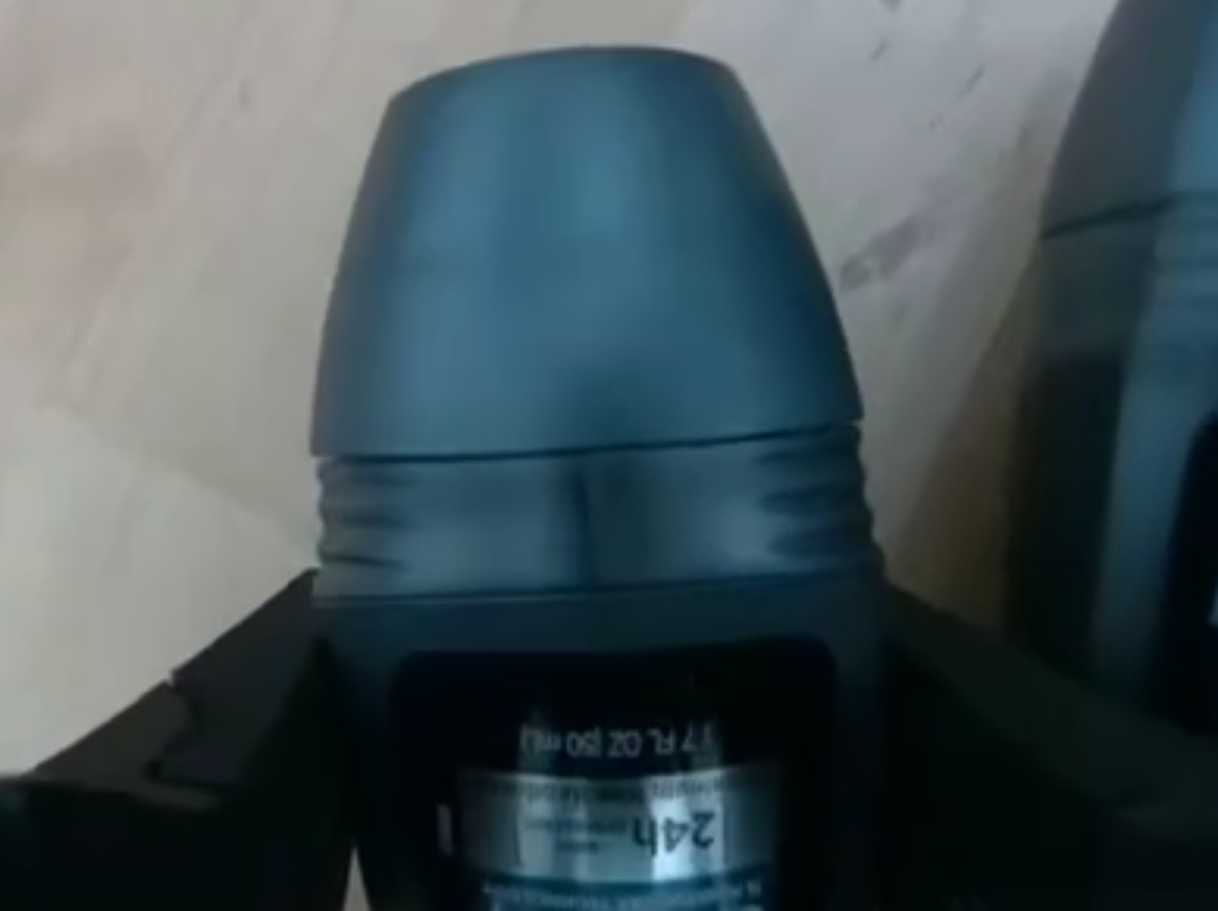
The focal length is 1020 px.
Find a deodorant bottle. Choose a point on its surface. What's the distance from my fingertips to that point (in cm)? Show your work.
Where the fingertips would meet: at (591, 594), depth ≈ 11.0 cm
Deodorant bottle: at (596, 586), depth ≈ 7.4 cm
Ahead = object depth − fingertip depth = 7.4 − 11.0 = -3.6 cm
Right of the fingertips ≈ -0.3 cm
Down from the fingertips ≈ -0.7 cm
Total distance = √(ahead² + right² + down²) = √((-3.6)² + (-0.3)² + (-0.7)²) = 3.7 cm
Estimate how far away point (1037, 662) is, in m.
0.08
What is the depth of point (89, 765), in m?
0.06
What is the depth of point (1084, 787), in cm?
6.1
